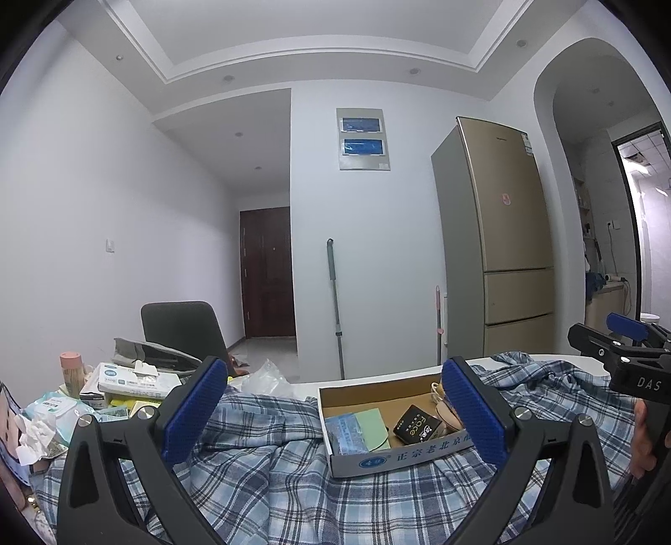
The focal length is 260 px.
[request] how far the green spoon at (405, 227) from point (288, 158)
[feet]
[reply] Green spoon not found
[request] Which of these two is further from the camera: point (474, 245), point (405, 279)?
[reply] point (405, 279)
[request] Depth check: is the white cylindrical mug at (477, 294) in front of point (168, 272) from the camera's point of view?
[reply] No white cylindrical mug in view
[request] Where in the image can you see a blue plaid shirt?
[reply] (302, 494)
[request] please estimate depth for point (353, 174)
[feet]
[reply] 5.0
